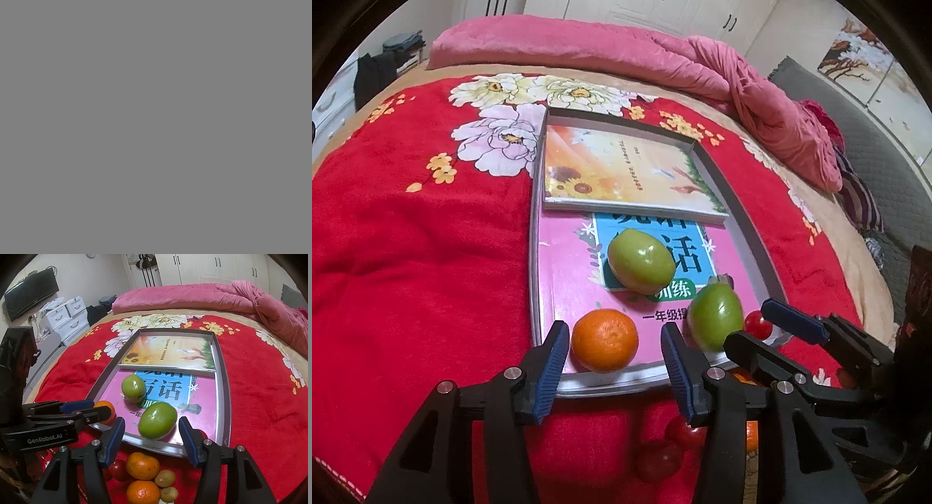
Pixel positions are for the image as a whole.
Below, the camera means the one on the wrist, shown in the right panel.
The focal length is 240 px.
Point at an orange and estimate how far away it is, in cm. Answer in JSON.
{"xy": [605, 340], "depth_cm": 12.5}
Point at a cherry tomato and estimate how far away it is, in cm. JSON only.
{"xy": [758, 324], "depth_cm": 17.9}
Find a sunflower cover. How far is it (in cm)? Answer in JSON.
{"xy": [622, 174], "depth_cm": 23.8}
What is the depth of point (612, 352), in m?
0.124
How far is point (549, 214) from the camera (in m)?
0.193
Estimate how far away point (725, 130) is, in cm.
44.0
